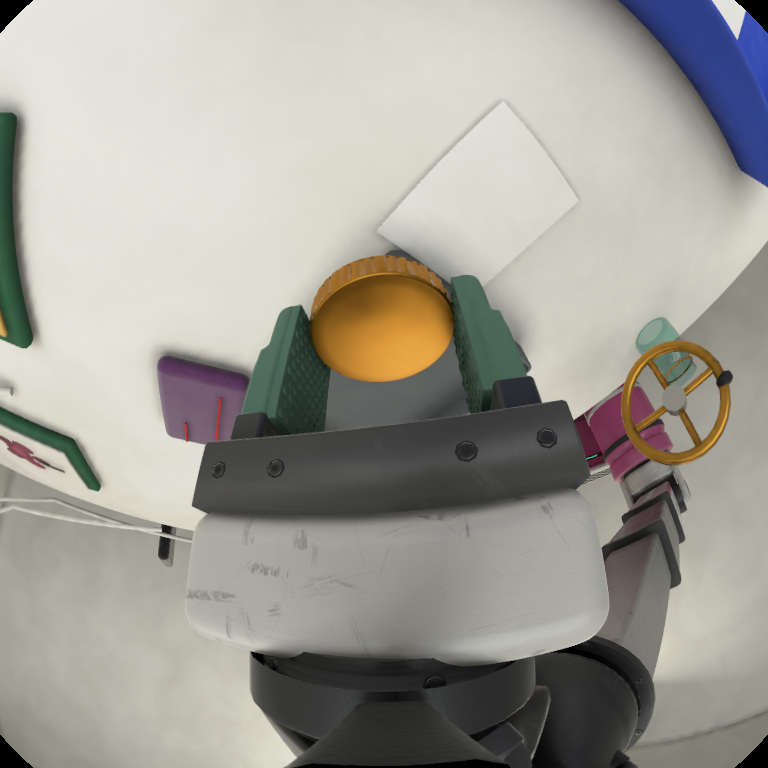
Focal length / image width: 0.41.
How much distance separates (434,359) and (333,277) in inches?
2.20

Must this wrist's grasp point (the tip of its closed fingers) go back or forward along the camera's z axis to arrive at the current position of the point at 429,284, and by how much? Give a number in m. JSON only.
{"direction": "back", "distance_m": 0.025}

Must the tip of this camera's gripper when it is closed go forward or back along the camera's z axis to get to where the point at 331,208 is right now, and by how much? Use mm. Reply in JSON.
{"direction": "forward", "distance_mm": 71}

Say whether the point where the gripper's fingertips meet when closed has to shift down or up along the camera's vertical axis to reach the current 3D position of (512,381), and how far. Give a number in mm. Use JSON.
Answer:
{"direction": "down", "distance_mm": 24}

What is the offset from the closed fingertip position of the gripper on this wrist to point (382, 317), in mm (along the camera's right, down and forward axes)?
(0, 0, -15)

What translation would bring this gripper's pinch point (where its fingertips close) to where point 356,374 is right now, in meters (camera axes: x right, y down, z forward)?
(-0.012, 0.021, 0.008)

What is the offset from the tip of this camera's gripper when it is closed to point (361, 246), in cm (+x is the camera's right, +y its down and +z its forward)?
(-1.7, -8.2, 9.9)

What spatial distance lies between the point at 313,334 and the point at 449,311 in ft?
0.172

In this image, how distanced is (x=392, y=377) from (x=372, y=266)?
0.178 feet

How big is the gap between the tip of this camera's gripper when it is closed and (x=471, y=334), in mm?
48

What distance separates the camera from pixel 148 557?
1292 millimetres

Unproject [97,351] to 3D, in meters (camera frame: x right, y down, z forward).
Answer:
(-0.334, -0.038, 0.256)

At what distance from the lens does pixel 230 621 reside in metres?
0.047

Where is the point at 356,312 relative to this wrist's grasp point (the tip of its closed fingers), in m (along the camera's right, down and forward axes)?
(-0.010, -0.001, -0.018)

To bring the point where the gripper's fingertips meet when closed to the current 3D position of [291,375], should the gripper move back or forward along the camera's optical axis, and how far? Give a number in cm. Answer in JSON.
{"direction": "back", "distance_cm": 2.7}

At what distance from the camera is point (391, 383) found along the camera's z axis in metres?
0.355

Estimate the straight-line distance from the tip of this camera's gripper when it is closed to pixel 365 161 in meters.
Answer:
0.135

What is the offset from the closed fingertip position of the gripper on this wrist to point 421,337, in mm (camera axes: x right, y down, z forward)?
(15, 6, -5)

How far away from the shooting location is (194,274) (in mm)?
220

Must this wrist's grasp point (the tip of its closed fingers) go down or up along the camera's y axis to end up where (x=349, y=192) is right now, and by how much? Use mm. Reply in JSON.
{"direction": "up", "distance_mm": 110}
